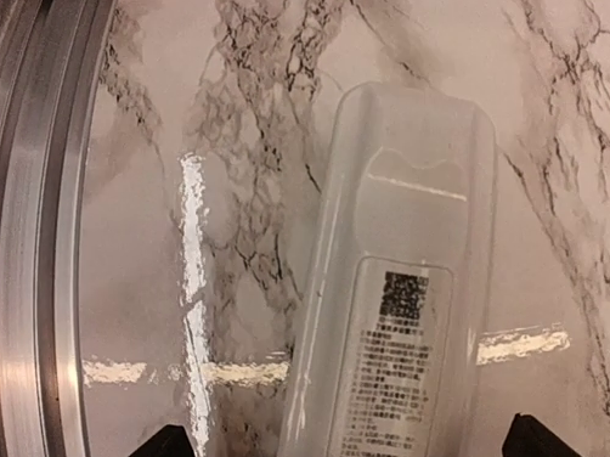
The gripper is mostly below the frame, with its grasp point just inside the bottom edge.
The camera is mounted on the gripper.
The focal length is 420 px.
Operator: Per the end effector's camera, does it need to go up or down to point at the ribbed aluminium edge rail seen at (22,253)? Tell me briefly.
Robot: Camera frame says up.
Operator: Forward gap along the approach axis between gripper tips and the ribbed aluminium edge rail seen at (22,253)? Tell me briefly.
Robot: About 0.044 metres, forward only.
